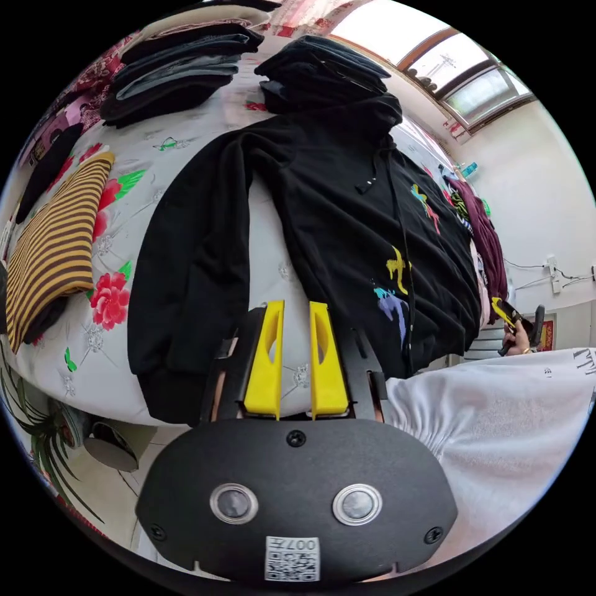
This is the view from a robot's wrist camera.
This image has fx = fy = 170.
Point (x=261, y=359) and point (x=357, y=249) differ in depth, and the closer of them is point (x=261, y=359).
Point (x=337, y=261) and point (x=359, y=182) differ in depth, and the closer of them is point (x=337, y=261).
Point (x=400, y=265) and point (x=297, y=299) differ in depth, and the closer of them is point (x=297, y=299).
